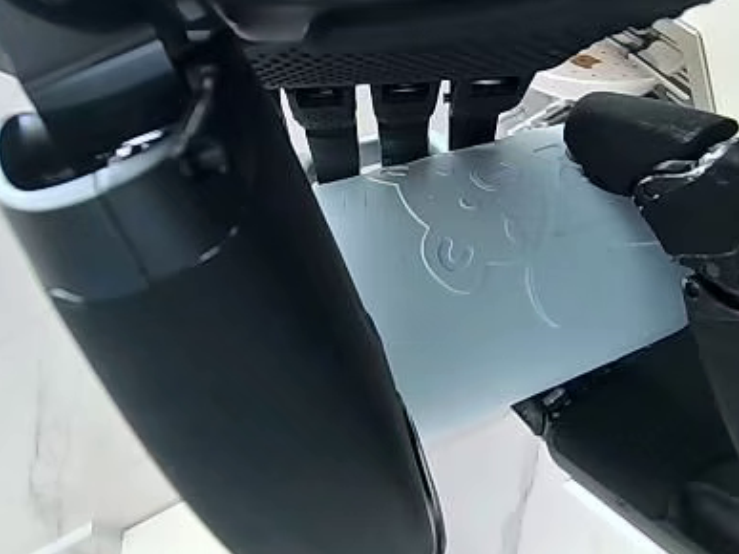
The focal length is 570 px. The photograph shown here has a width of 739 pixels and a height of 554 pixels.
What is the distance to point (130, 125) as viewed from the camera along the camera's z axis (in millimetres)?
59

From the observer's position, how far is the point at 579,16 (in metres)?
0.063

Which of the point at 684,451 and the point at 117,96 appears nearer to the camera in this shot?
the point at 117,96

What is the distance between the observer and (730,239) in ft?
0.359

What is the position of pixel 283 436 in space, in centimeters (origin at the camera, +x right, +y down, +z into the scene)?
(-1.2, 2.1, 7.6)

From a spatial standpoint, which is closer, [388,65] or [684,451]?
[388,65]

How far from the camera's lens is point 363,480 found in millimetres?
87

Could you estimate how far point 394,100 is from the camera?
4.73 inches

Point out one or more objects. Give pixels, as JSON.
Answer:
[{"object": "pale blue cup", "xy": [503, 253]}]

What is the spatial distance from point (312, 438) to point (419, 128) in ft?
0.257

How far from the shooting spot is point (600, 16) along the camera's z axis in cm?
6.3

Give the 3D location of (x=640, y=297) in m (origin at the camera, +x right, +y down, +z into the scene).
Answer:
(0.059, 0.004, 0.132)

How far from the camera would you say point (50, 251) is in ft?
0.194

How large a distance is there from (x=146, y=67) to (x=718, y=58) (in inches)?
17.79

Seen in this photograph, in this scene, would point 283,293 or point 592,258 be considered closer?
point 283,293

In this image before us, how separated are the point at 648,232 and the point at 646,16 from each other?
7.5 centimetres

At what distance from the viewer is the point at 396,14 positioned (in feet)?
0.197

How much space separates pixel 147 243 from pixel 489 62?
0.051 meters
